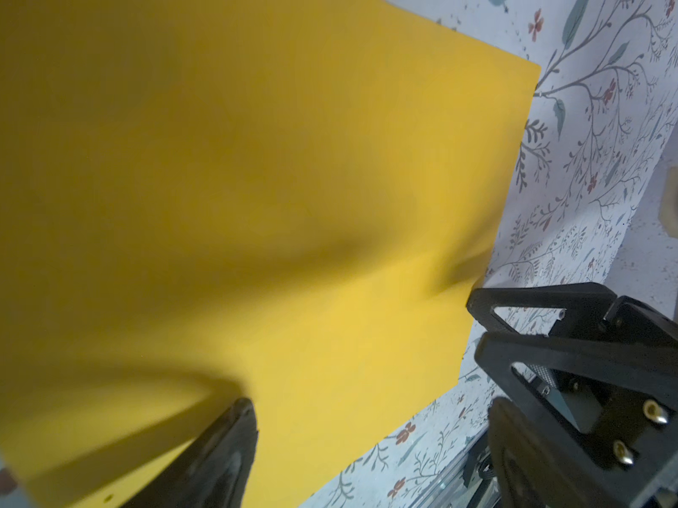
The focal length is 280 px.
<question>Compute the displacement from the fingertips to the paper located at <256, 176> in the end-effector frame. (Unit: millimetres) No need to be exact. Digits only. Use signs: + is right and up and forward.</question>
<answer>(-30, 71, 14)</answer>
